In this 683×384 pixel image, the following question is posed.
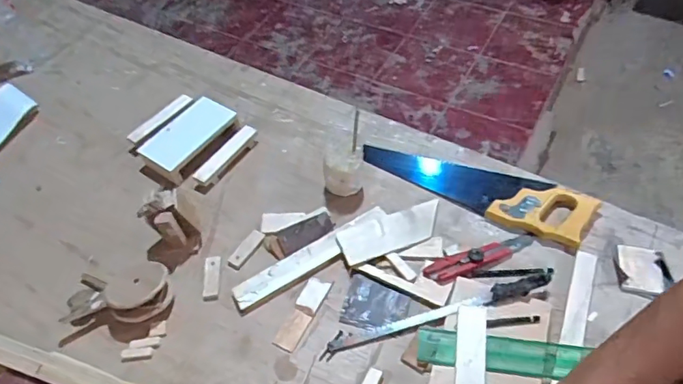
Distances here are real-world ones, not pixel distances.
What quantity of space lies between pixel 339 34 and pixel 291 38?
20.5 cm

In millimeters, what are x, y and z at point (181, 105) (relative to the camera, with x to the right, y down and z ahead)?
(-304, -164, 953)

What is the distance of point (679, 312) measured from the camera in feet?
1.224

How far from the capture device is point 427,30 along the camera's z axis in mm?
2017

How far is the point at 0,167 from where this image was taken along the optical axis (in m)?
0.942

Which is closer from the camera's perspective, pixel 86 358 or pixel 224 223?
pixel 86 358

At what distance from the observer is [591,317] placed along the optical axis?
0.675m

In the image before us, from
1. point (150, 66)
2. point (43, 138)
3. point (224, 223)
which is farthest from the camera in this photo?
point (150, 66)

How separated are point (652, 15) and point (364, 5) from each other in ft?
3.850

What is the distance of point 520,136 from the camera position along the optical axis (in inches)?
64.15

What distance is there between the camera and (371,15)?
218.9 centimetres

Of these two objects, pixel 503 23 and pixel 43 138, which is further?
pixel 503 23

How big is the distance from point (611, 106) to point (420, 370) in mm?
1548

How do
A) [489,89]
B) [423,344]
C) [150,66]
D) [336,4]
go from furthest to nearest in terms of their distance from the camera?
[336,4] > [489,89] > [150,66] > [423,344]

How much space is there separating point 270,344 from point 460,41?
1.614 metres

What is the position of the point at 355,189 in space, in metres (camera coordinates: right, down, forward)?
(0.023, -0.005, 0.832)

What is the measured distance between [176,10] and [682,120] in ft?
7.003

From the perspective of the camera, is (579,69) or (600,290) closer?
(600,290)

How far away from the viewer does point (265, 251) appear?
0.770m

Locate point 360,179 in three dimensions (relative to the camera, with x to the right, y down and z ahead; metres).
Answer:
(0.031, -0.021, 0.839)

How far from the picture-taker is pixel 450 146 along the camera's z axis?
2.893 feet

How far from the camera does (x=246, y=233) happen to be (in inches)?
31.29

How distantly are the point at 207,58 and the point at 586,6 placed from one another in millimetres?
1604
